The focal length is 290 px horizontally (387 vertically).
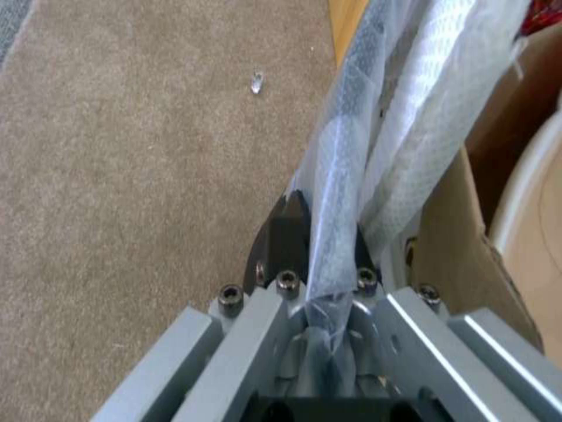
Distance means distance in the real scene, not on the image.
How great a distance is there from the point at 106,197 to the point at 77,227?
0.143 feet

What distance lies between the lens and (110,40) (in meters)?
0.490

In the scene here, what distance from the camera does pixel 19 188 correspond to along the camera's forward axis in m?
0.365

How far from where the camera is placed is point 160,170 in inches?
16.33

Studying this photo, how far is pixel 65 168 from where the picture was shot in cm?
38.6

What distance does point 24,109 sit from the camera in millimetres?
407

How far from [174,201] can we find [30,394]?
0.709 ft

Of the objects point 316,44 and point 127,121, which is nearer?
point 127,121

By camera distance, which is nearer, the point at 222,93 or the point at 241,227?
the point at 241,227

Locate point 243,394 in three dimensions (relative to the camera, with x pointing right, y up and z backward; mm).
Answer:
(-8, -30, -63)

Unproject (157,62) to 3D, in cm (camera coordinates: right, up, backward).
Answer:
(-20.9, 19.4, -49.1)

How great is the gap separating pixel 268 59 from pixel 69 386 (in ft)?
1.559

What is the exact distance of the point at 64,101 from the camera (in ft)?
1.396

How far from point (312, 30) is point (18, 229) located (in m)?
0.559

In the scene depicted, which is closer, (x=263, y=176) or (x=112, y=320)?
(x=112, y=320)

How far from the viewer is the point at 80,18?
1.630 feet

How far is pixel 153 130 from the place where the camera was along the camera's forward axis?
437 mm

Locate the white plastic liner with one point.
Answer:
[352,176]
